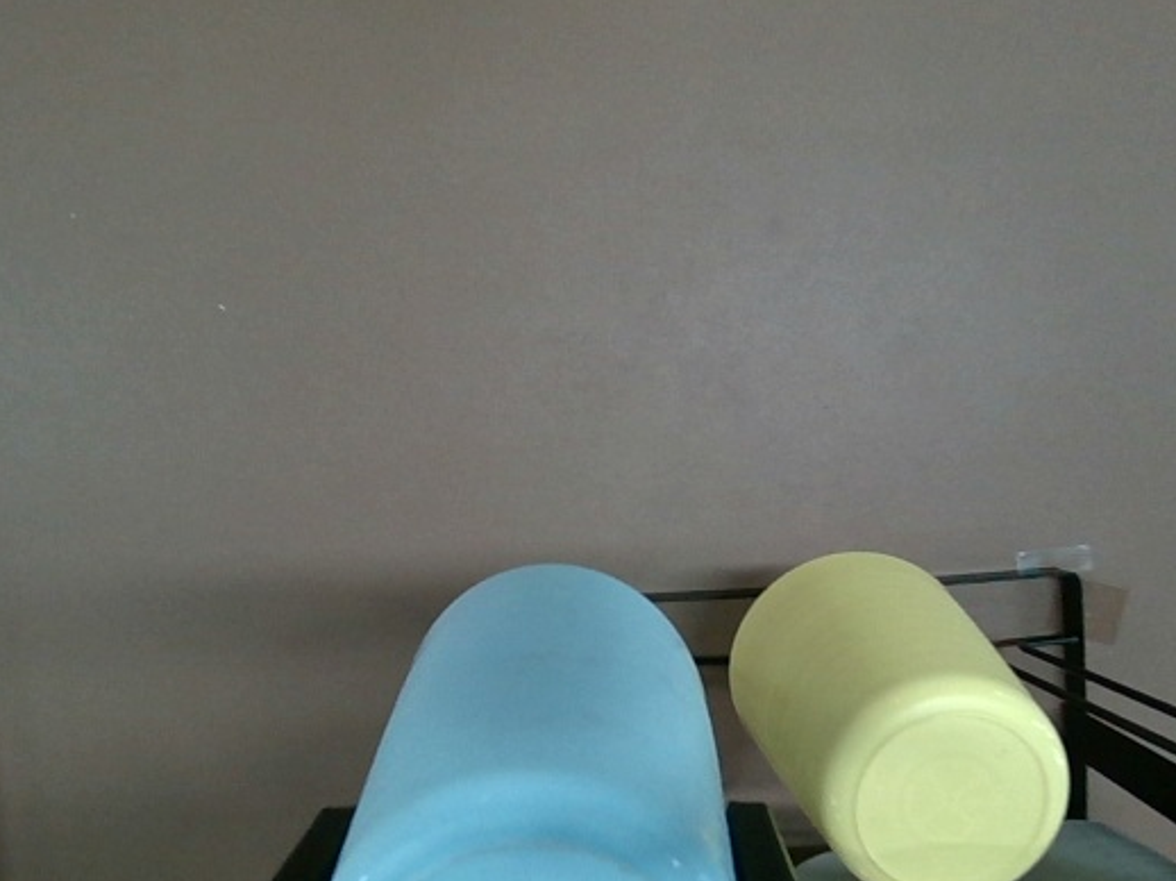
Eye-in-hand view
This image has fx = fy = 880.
Judging from the image, the yellow cup is about 10 cm long.
Measured across, the yellow cup comes to 6 cm.
The distance between the lens and the yellow cup is 20 cm.
